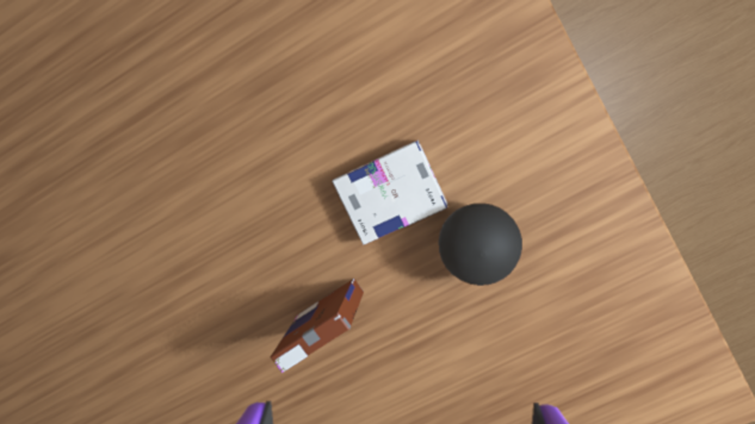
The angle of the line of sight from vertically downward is 12 degrees.
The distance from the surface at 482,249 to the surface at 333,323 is 10.6 centimeters.
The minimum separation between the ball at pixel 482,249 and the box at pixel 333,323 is 6.7 centimeters.
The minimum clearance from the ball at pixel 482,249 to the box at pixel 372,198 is 0.6 centimeters.
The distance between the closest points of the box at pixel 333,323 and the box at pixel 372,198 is 3.2 centimeters.
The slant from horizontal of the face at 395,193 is 0 degrees.
